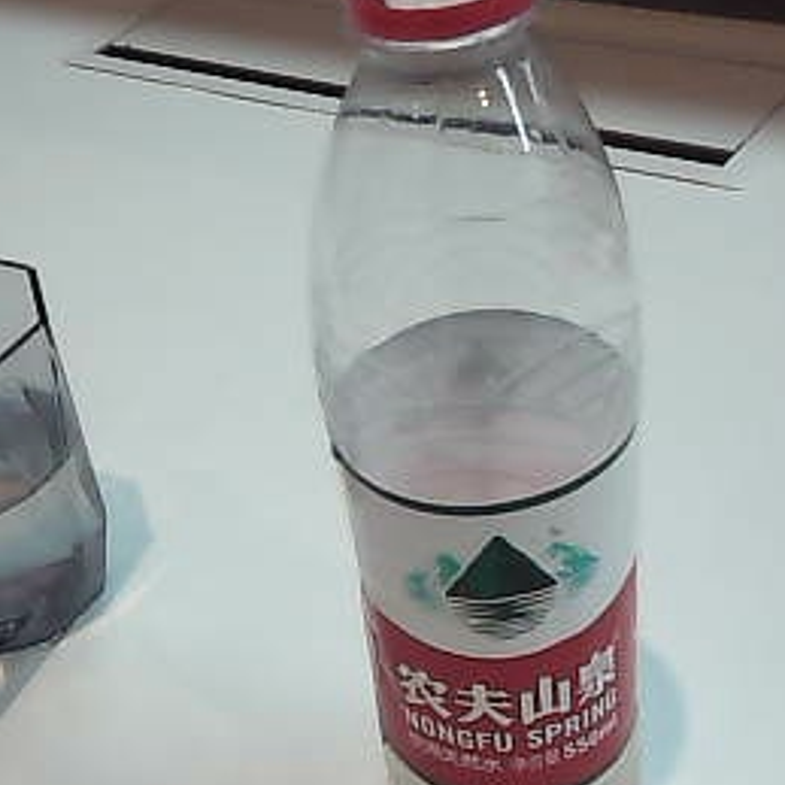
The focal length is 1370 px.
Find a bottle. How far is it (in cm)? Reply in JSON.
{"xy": [486, 422], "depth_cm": 24.0}
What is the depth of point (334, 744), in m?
0.388
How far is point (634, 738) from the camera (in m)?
0.325
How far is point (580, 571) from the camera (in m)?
0.267
